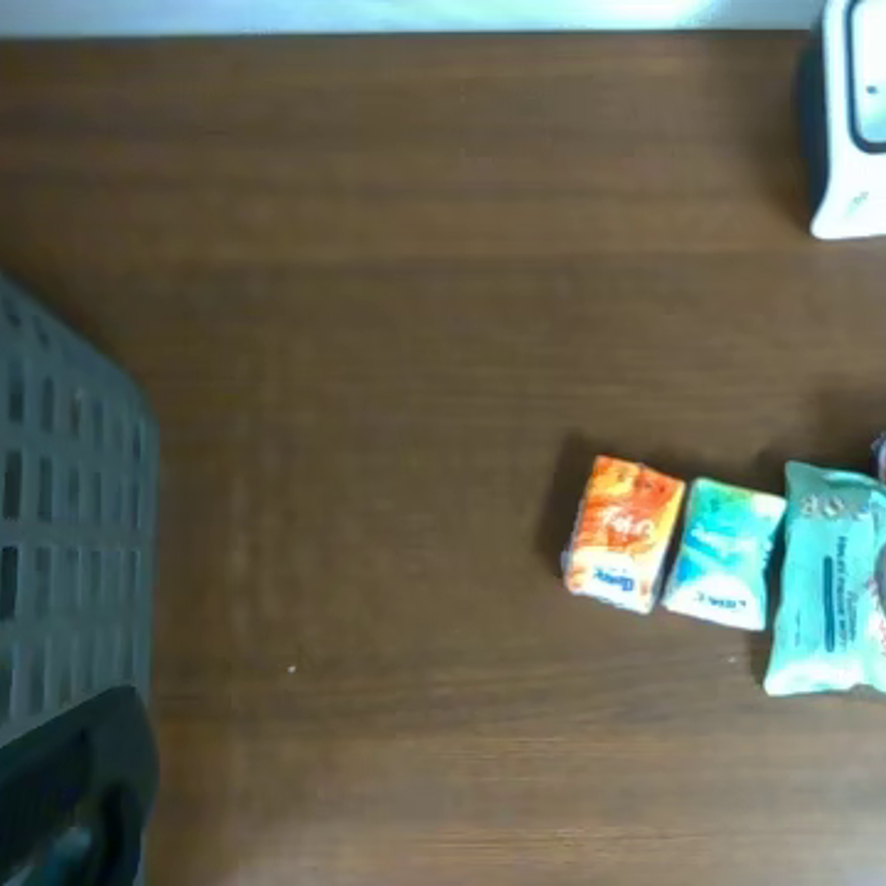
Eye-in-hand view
What lateral correction lines the TCP up with the orange packet? 0.032 m to the right
After a 0.5 m push forward along its pointing axis, is the end effector still shy of the orange packet? Return a boolean. False
